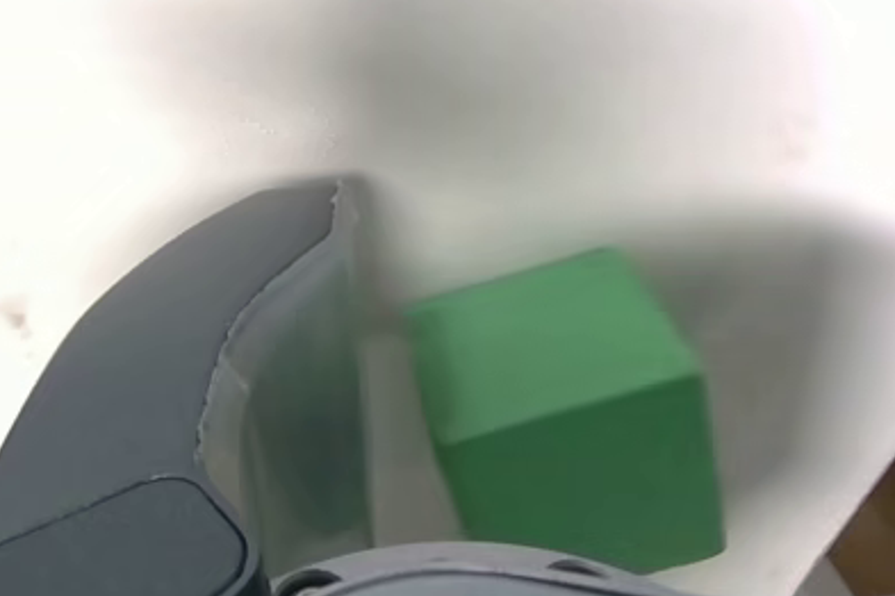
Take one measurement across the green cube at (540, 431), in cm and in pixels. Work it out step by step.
True size ~ 3.9 cm
Opposite edges: (439, 457), (702, 391)
Size in the image = sqrt((702 - 439)**2 + (457 - 391)**2) = 271 px
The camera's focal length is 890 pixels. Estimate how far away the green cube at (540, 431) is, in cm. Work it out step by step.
Distance = focal length * true size / size in the image = 890 * 3.9 / 271 = 12.8 cm
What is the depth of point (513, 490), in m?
0.131
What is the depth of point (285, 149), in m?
0.147
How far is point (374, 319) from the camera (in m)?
0.164
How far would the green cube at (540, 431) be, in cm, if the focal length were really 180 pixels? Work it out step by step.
Distance = focal length * true size / size in the image = 180 * 3.9 / 271 = 2.6 cm
